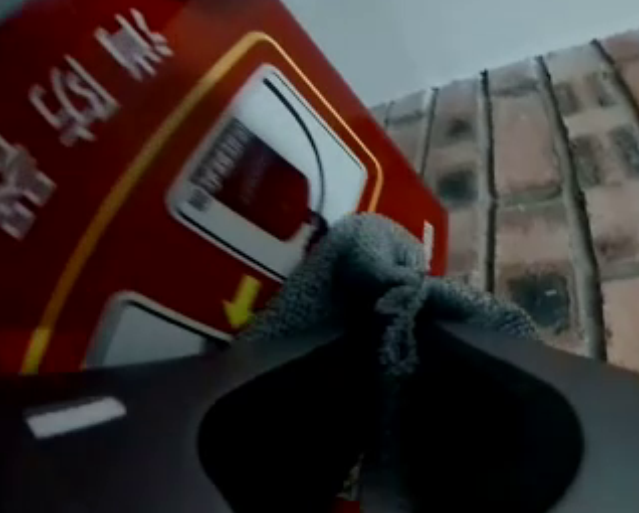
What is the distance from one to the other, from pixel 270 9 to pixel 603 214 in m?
0.203

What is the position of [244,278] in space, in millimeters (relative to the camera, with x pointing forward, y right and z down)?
(91, -21, 7)

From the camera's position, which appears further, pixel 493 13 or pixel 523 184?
pixel 493 13

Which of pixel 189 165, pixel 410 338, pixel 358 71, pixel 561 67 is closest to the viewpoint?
pixel 189 165

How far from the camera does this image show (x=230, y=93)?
0.085 meters

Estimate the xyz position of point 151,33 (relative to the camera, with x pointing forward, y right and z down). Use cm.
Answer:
(6.8, -5.0, -5.6)

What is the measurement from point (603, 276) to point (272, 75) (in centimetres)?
18.5

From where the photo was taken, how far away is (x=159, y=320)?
0.074m

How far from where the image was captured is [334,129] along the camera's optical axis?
0.117m

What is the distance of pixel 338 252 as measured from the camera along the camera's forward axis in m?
0.123

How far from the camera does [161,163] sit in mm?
74

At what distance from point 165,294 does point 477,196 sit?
19.9 cm

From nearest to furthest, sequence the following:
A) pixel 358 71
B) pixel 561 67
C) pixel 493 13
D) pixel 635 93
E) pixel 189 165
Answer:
1. pixel 189 165
2. pixel 635 93
3. pixel 561 67
4. pixel 493 13
5. pixel 358 71

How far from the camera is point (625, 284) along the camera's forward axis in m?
0.109

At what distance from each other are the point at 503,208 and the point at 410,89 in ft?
0.712

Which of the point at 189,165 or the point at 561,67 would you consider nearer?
the point at 189,165

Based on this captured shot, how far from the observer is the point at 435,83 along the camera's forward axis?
0.290 m

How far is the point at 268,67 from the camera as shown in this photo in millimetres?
94

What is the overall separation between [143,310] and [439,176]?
0.223m

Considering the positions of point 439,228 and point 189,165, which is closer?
point 189,165

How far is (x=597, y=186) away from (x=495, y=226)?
0.239ft

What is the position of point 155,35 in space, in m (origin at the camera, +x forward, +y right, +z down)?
(0.068, -0.049, -0.056)

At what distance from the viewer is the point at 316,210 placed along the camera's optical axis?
0.378 ft
